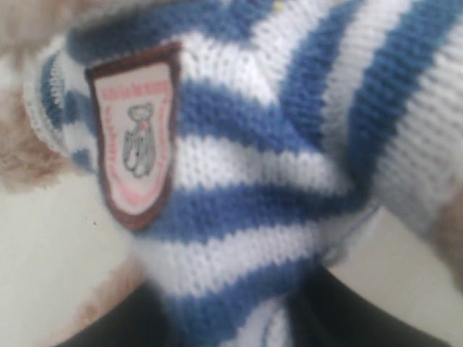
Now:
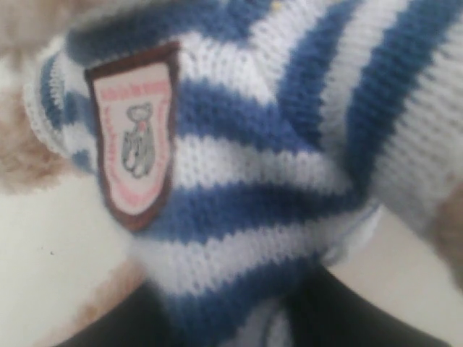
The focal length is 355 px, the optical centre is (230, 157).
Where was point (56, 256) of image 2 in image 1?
[99, 226]
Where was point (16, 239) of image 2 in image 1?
[62, 210]
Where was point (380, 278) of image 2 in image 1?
[416, 259]
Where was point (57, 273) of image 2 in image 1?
[99, 243]
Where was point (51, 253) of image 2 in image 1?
[94, 224]
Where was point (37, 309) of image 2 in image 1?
[78, 277]
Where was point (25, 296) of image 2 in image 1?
[67, 264]
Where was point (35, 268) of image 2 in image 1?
[79, 238]
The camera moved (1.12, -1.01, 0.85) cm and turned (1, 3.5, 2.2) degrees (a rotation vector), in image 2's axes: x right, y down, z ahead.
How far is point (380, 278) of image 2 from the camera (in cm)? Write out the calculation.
Match in image 1: (416, 259)
Lens distortion: small
With the camera's turn undone = (416, 259) rotated by (-1, -3.5, -2.2) degrees = (394, 256)
Parallax in y = 256 - 278 = -22 px
Pixels from centre = 256 - 157 = 99 px
Depth = (focal length × move down - pixels from centre × move ahead) / parallax = (355 × (-1.01) - 99 × 0.85) / (-22) = (-358.55 - 84.15) / (-22) = -442.7 / (-22) = 20.1 cm
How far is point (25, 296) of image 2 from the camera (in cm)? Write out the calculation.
Match in image 1: (67, 264)
Lens distortion: small
With the camera's turn undone = (67, 264) rotated by (-1, -3.5, -2.2) degrees = (43, 281)
Parallax in x = 43 - 25 = 18 px
Pixels from centre = 43 - 230 = -187 px
Depth = (focal length × move right - pixels from centre × move ahead) / parallax = (355 × 1.12 - (-187) × 0.85) / 18 = (397.6 - (-158.95)) / 18 = 556.55 / 18 = 30.9 cm
